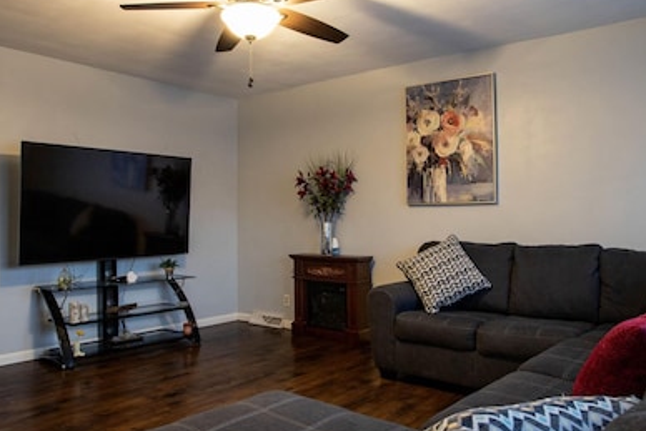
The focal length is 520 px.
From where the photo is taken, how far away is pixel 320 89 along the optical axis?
5281 mm

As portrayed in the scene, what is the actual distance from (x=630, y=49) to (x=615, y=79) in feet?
0.69

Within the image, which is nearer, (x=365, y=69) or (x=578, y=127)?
(x=578, y=127)

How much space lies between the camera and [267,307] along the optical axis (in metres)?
5.69

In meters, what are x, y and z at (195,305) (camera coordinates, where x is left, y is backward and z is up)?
(1.35, -5.49, -0.95)

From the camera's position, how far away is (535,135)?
406cm

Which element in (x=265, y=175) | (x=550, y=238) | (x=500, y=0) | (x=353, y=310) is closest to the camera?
(x=500, y=0)

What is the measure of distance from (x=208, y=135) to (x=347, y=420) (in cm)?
441

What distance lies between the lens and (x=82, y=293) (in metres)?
4.55

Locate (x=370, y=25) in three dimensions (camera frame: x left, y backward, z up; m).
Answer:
(-0.33, -3.72, 1.34)

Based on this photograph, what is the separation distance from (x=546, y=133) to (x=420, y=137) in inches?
39.8

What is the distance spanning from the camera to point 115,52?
4.19m

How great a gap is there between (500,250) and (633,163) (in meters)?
1.06

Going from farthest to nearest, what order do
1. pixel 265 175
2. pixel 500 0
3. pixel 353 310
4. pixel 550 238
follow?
pixel 265 175 → pixel 353 310 → pixel 550 238 → pixel 500 0

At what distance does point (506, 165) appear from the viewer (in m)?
4.19

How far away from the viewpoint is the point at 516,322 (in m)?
3.32

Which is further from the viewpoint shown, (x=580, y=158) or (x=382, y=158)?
(x=382, y=158)

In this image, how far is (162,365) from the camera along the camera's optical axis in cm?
407

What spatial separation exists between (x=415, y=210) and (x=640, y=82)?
1889 millimetres

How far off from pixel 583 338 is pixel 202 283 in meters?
3.80

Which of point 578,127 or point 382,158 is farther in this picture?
point 382,158

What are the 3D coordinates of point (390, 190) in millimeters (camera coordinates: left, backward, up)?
(-611, -4816, 226)

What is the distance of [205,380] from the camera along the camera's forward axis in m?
3.69
